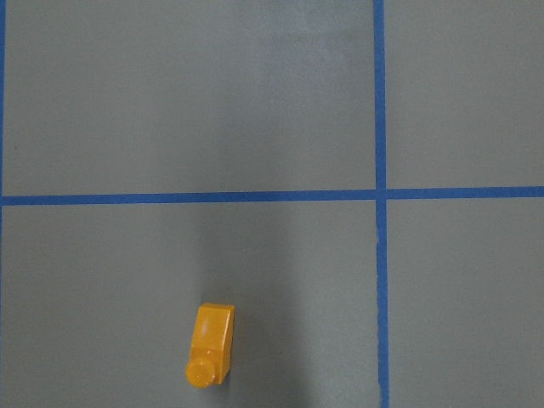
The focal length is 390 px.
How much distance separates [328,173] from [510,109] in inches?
7.04

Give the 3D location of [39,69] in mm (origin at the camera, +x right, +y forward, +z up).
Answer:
(-250, 419, 143)

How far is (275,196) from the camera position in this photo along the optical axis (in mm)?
389

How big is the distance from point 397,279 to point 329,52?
0.230m

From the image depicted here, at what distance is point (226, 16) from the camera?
0.398m

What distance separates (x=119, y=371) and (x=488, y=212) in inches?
15.56

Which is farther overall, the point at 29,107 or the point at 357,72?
the point at 29,107

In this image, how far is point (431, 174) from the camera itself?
1.224 ft

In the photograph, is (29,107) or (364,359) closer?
(364,359)

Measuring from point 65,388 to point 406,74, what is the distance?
469 millimetres

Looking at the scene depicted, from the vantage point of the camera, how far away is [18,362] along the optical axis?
16.28 inches

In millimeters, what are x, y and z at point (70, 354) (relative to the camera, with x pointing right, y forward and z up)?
(-210, 407, -158)

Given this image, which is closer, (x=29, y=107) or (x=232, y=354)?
(x=232, y=354)

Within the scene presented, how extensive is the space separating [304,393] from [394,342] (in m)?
0.100

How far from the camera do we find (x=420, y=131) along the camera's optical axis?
0.375 meters

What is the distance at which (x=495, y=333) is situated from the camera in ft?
1.194

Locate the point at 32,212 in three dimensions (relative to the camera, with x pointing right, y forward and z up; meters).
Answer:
(-0.255, 0.416, -0.010)

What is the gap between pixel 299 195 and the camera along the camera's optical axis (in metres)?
0.386

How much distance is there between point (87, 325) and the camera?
40.6cm

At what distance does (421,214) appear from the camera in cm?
37.3

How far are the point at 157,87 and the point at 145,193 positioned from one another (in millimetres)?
109
